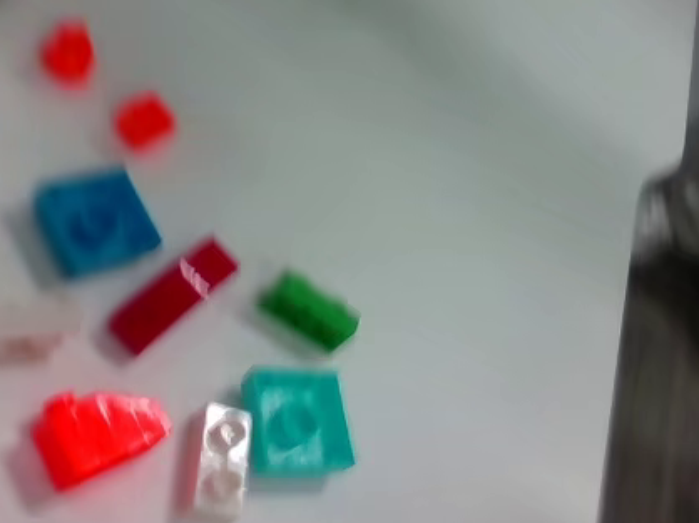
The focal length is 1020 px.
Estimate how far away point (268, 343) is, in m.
0.343
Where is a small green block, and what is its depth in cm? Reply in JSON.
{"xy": [296, 303], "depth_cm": 34.2}
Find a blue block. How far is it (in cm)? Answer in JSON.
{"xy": [96, 224], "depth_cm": 32.8}
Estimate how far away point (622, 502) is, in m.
1.347
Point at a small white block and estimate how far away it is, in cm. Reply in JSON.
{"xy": [29, 330], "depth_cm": 28.7}
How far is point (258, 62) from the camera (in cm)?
42.1
